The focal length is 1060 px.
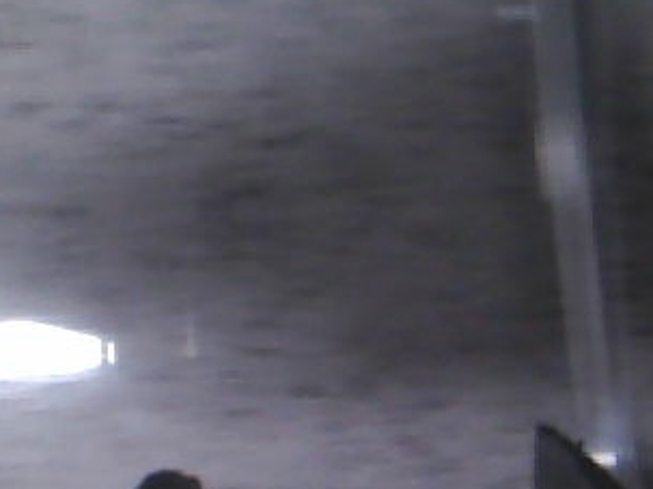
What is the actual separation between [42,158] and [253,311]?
1.59 inches

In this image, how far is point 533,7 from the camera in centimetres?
16.5

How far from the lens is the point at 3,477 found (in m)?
0.17

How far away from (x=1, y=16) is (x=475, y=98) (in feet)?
0.24

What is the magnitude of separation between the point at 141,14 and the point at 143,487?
3.13 inches

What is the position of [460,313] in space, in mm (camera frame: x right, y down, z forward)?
(22, 11, 174)

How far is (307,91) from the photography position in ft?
0.54

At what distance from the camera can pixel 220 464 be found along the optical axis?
0.18 meters

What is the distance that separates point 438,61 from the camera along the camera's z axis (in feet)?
0.54

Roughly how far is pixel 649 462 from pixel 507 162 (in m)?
0.06

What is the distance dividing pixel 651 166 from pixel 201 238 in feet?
0.24

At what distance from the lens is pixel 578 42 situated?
0.545 feet

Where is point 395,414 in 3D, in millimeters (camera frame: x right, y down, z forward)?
(12, 28, 176)

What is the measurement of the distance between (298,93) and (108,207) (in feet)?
0.11

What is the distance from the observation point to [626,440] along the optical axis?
0.18 meters

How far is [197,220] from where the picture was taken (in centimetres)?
16.7

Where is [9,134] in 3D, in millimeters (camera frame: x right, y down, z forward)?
(-48, -17, 163)

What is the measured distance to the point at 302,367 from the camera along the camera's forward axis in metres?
0.17
